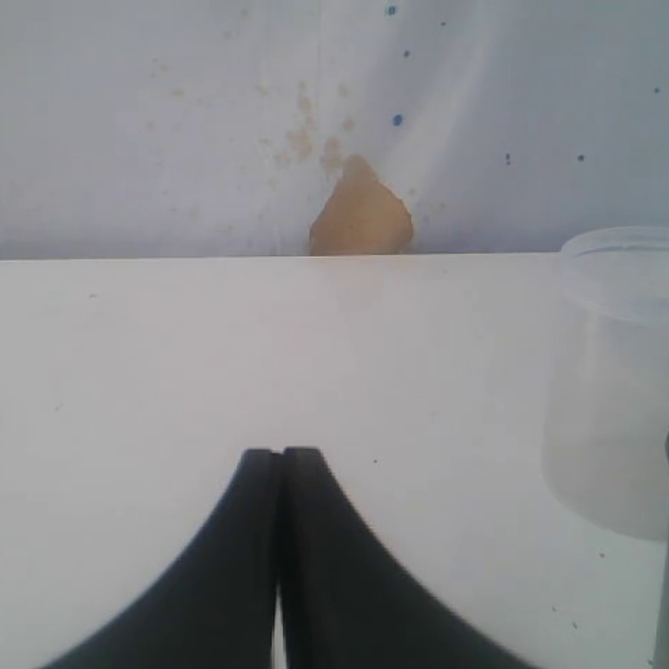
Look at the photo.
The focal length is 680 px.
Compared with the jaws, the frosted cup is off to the right.
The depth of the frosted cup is 321 millimeters.
